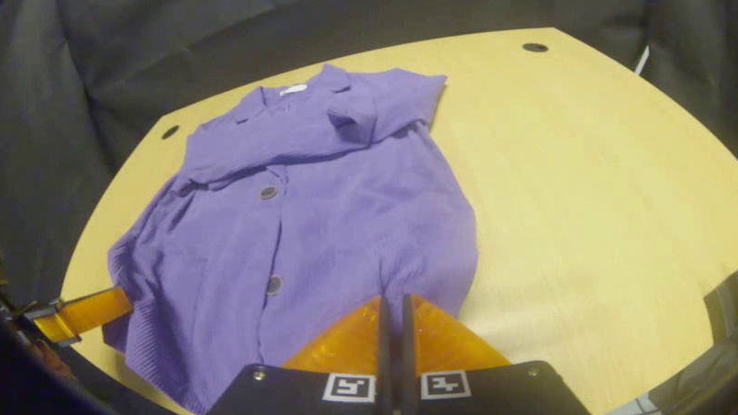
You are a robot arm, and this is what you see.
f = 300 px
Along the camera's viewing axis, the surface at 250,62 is 23.7 inches out.
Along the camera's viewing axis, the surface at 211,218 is 13.2 inches out.
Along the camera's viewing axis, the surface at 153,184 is 17.3 inches out.
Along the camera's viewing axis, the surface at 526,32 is 19.8 inches out.
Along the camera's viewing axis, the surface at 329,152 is 13.7 inches out.
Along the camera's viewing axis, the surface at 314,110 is 17.3 inches out.
